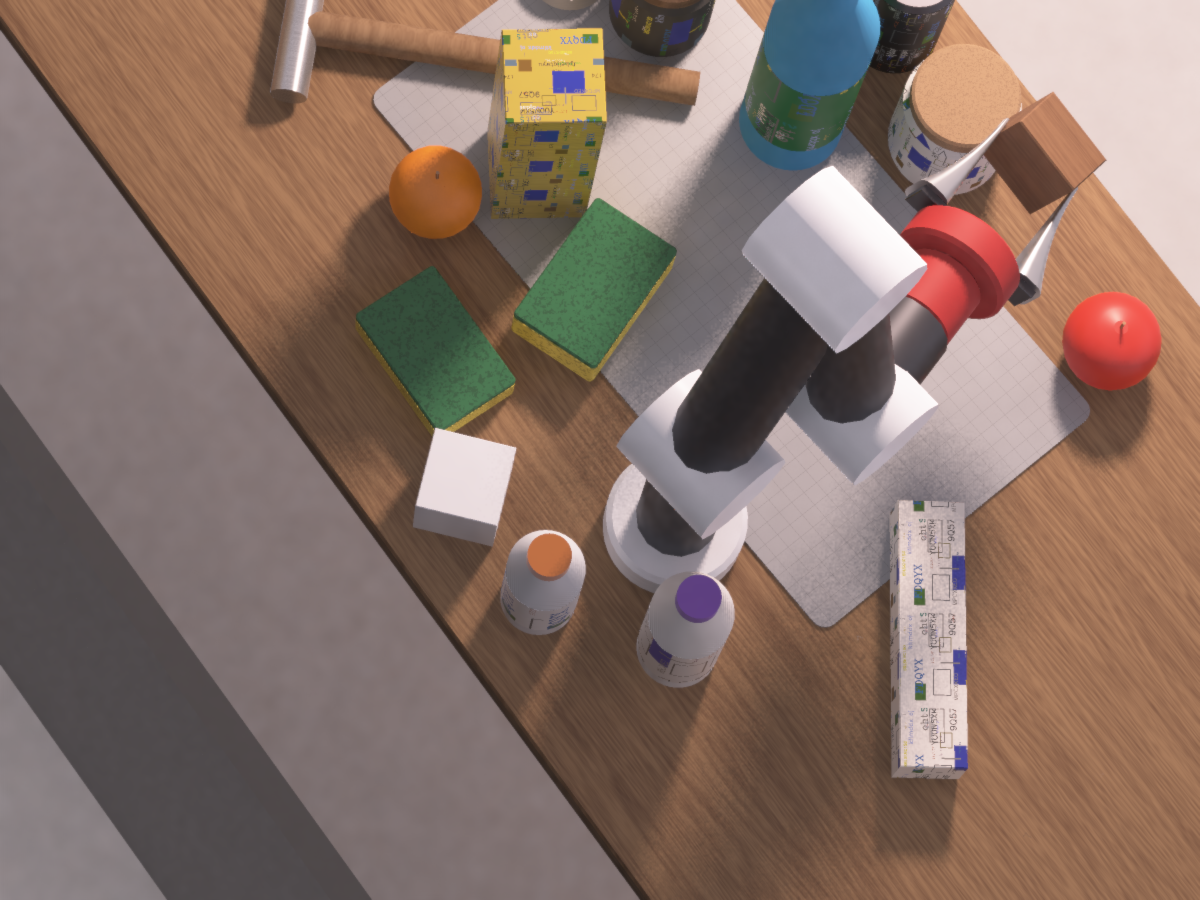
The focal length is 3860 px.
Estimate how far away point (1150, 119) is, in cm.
371.3
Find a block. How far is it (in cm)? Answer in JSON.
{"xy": [463, 487], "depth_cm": 265.8}
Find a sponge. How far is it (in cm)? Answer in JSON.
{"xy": [593, 289], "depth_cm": 272.3}
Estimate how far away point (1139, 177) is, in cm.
369.6
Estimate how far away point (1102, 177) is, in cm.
369.3
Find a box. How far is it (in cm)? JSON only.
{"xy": [546, 122], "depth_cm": 258.7}
